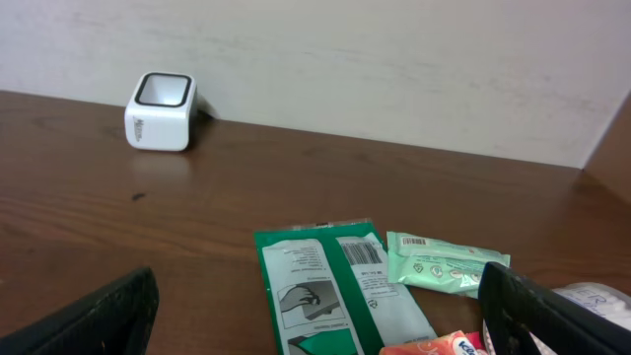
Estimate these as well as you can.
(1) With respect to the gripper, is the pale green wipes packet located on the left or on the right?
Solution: Right, that's it.
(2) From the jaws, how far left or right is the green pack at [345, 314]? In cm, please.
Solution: Probably 2.7 centimeters right.
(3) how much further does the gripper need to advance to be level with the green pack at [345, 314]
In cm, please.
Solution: The green pack at [345, 314]: 12.2 centimeters.
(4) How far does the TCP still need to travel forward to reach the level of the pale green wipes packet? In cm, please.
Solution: About 17.9 centimeters.
